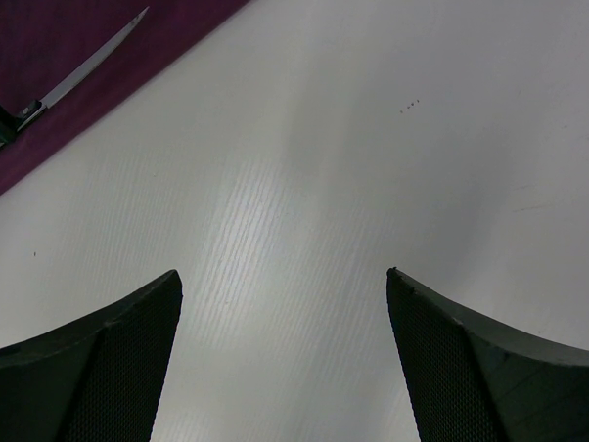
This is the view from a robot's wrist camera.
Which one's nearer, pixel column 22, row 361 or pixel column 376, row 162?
Pixel column 22, row 361.
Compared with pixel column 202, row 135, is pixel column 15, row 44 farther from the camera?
Yes.
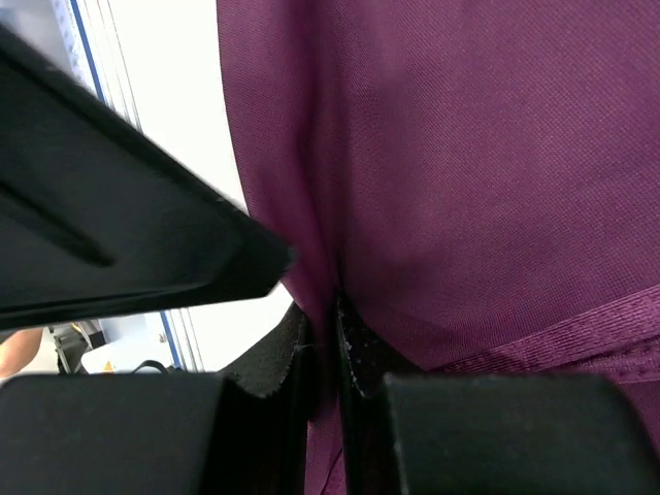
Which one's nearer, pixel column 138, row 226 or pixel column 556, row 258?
Pixel column 138, row 226.
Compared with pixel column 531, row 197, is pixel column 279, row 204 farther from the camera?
Yes.
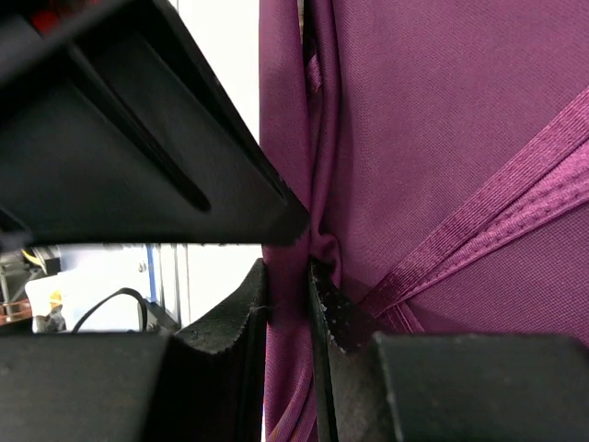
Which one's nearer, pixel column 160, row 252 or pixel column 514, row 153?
Pixel column 514, row 153.
